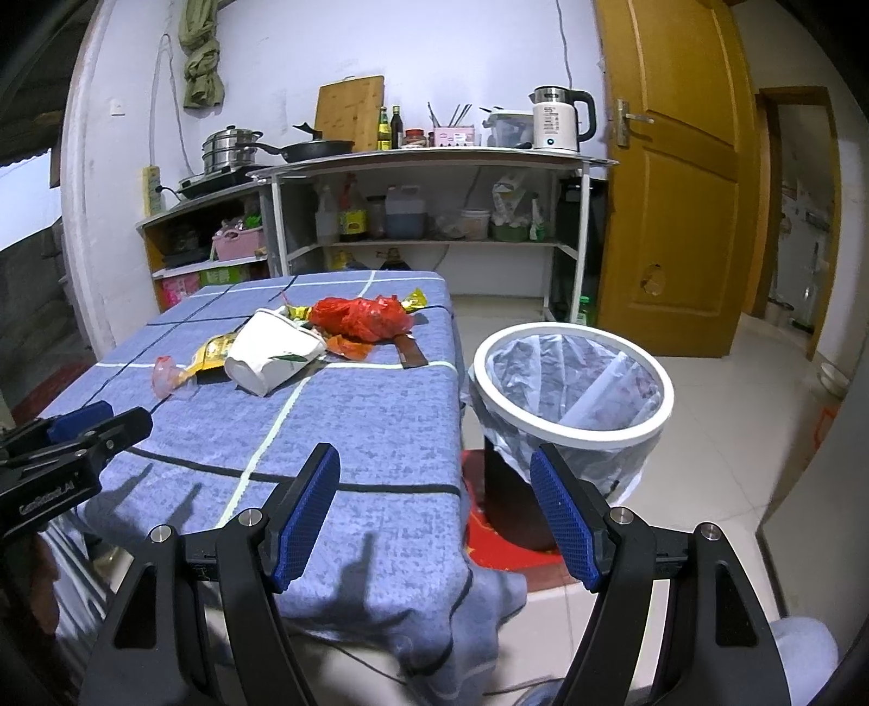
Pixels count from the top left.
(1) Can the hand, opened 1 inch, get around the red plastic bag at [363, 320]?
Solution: no
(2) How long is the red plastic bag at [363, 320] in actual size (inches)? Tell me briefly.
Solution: Estimated 4.6 inches.
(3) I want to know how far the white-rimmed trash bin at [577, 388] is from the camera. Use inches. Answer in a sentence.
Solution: I'd estimate 17.9 inches.
